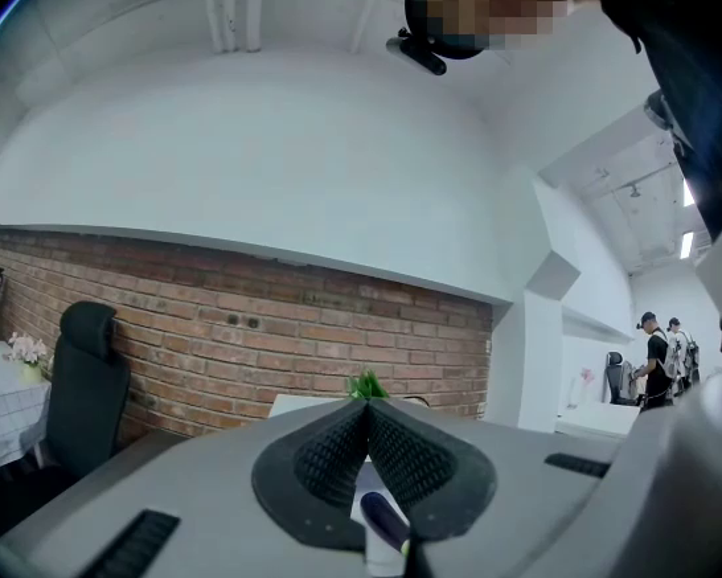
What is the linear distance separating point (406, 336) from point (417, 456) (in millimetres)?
728

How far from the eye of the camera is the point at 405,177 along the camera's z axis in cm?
76.2

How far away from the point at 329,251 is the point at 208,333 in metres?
0.491

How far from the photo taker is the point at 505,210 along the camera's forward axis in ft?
2.992

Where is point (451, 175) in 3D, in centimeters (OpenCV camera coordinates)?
(43.6, -56.3, 86.0)

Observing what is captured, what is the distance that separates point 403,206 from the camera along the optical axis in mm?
722

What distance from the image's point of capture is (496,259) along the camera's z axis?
0.823m

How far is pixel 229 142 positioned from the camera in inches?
23.15

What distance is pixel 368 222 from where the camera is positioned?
66.2 centimetres

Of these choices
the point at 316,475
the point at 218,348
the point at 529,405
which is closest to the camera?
the point at 316,475

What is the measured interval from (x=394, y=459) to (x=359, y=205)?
0.699m

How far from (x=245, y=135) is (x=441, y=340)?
115.2 centimetres

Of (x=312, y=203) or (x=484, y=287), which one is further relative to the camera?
(x=484, y=287)

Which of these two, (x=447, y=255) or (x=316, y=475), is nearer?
(x=316, y=475)

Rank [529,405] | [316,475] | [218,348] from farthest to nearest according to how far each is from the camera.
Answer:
[529,405] → [218,348] → [316,475]

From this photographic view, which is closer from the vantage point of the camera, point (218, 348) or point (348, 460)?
point (348, 460)

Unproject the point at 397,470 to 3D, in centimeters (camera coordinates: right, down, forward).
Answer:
(1.6, 8.4, 7.1)

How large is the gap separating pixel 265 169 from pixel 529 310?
122.6 cm

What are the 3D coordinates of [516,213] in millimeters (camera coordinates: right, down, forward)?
(799, -406, 849)

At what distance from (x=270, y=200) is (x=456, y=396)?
1065 millimetres

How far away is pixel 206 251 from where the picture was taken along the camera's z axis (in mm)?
616

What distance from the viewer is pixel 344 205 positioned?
2.137ft

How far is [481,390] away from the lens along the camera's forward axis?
813mm
